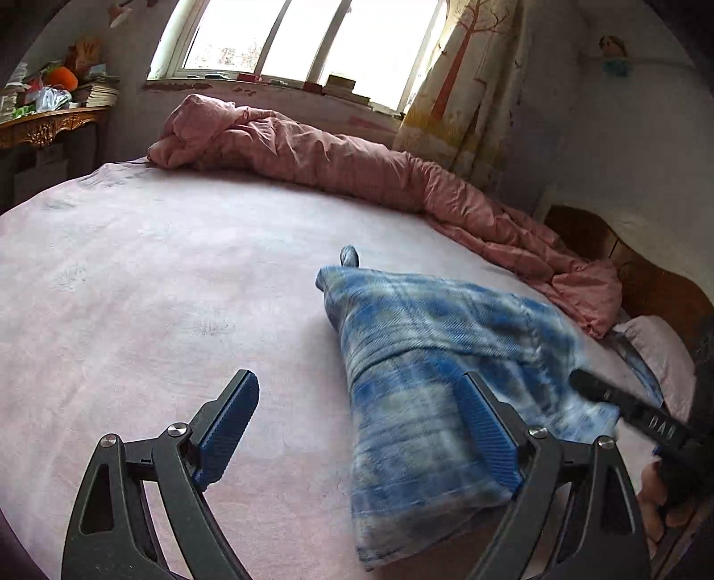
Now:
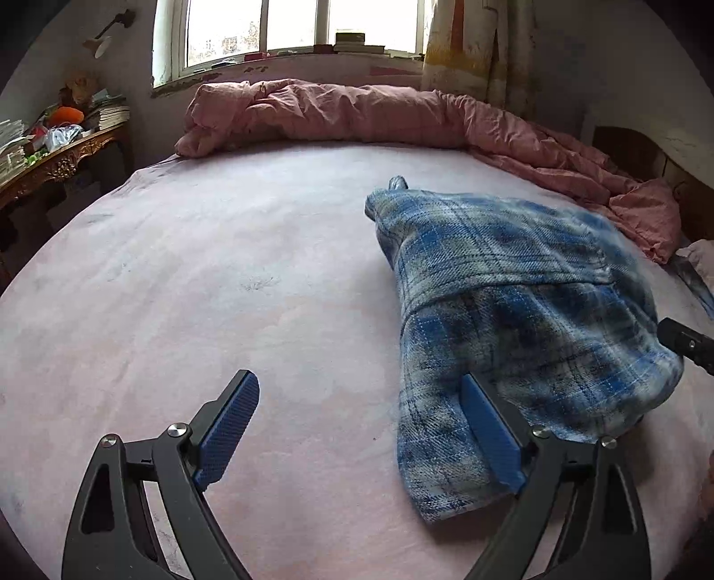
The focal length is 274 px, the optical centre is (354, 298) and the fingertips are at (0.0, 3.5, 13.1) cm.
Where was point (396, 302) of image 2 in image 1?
[343, 372]
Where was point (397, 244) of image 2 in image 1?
[342, 317]
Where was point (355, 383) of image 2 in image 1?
[307, 443]
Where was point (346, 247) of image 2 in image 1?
[300, 306]
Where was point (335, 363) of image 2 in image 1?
[288, 423]
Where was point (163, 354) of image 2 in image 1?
[115, 385]
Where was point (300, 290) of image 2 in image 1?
[253, 344]
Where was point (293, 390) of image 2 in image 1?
[249, 445]
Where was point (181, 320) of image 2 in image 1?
[134, 351]
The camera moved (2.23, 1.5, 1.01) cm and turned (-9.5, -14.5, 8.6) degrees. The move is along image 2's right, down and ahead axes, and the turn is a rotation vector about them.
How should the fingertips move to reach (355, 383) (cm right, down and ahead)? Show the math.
In image 1: (307, 443)
Lens distortion: too large to triangulate
Depth: about 16.0 cm
Right of the camera = (x - centre x) * depth / focal length = (355 - 354) * 16.0 / 274 = 0.1 cm
Down from the camera = (y - centre y) * depth / focal length = (383 - 298) * 16.0 / 274 = 5.0 cm
From the fingertips = (right, down, depth) - fingertips = (0.1, 5.0, 16.0) - (0.0, 3.5, 13.1) = (0.1, 1.5, 2.9) cm
Between the fingers? no
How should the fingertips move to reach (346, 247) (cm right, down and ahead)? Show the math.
In image 1: (300, 306)
Lens distortion: small
Corrected for the turn = (300, 306) rotated by (9.5, 14.5, -8.6) degrees = (368, 263)
Shift in x = 368 - 346 = 22 px
Pixels from centre = 368 - 354 = 14 px
Depth = (focal length * move right - pixels from centre * move ahead) / shift = (274 * 2.23 - 14 * 1.01) / 22 = (611.02 - 14.14) / 22 = 596.88 / 22 = 27.1 cm
Right of the camera = (x - centre x) * depth / focal length = (346 - 354) * 27.1 / 274 = -0.8 cm
Down from the camera = (y - centre y) * depth / focal length = (247 - 298) * 27.1 / 274 = -5.0 cm
From the fingertips = (right, down, depth) - fingertips = (-0.8, -5.0, 27.1) - (0.0, 3.5, 13.1) = (-0.8, -8.5, 14.0) cm
Between the fingers? no
